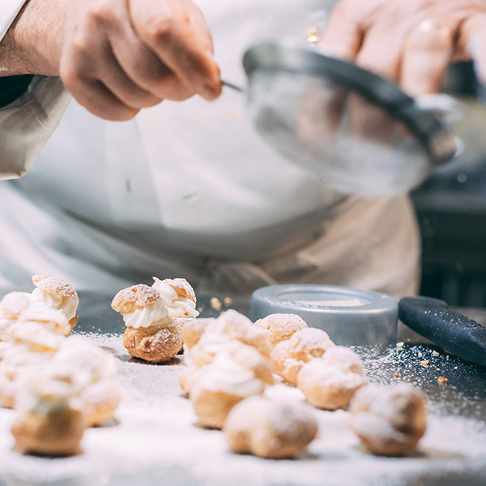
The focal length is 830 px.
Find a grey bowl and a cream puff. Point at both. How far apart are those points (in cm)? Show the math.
Grey bowl: at (333, 312), depth ~ 66.1 cm
Cream puff: at (270, 428), depth ~ 46.4 cm
Difference across the image ~ 7.5 cm
Depth difference = 66.1 - 46.4 = 19.7 cm
Straight-line distance = sqrt(difference across the image**2 + depth difference**2) = sqrt(7.5**2 + 19.7**2) = 21.1 cm
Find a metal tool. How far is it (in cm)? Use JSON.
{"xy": [342, 120], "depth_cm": 57.0}
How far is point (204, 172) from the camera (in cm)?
88.5
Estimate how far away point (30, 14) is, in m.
0.72
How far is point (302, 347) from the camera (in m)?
0.57
